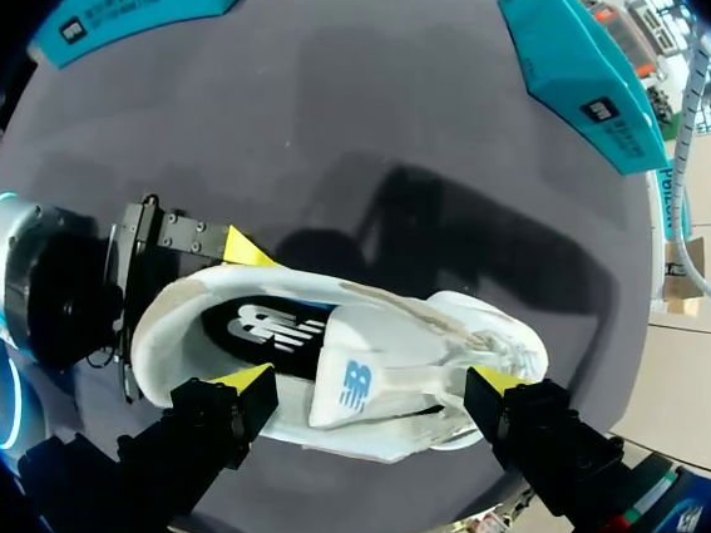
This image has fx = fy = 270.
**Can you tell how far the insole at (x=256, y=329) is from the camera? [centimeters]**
14.9

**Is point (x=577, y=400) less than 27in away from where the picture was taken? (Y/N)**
Y

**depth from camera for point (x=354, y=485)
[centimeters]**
20.0

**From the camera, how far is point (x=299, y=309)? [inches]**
5.9

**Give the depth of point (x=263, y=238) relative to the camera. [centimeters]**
18.8

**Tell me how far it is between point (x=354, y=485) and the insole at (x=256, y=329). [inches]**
7.8

